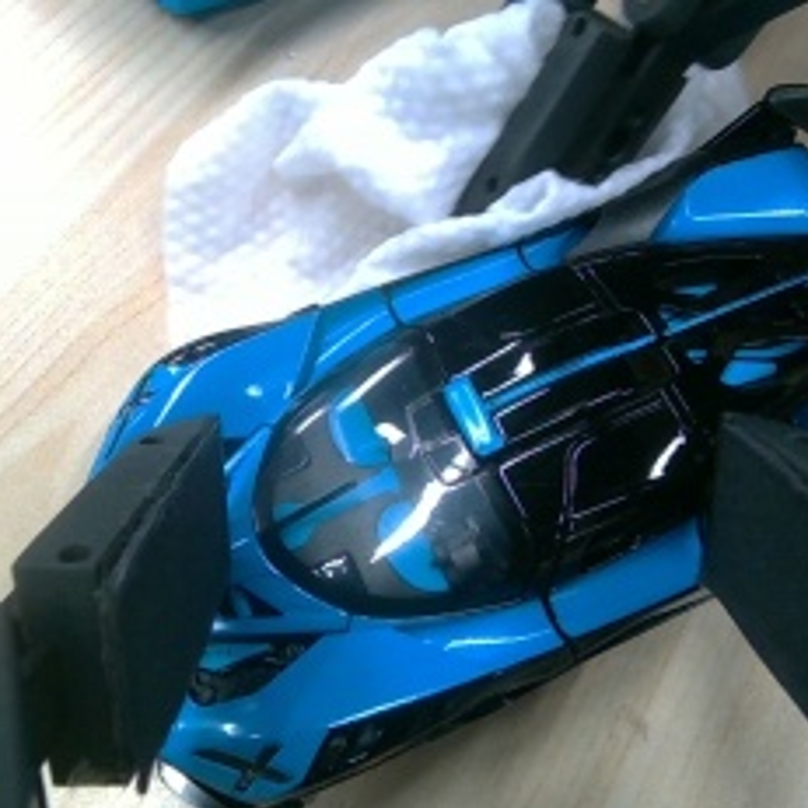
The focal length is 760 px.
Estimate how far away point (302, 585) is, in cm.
9.5
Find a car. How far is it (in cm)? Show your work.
Pixel: (470, 414)
Edges: (473, 256), (657, 622)
Span in pixels = √((657 - 473)² + (622 - 256)²) = 410 px
Physical span ≈ 5.5 cm
Depth = focal length × physical span / span in pixels = 760 × 5.5 / 410 = 10.2 cm
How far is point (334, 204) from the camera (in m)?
0.14
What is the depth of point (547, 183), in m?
0.11
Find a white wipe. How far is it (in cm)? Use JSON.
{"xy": [316, 183], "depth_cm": 13.4}
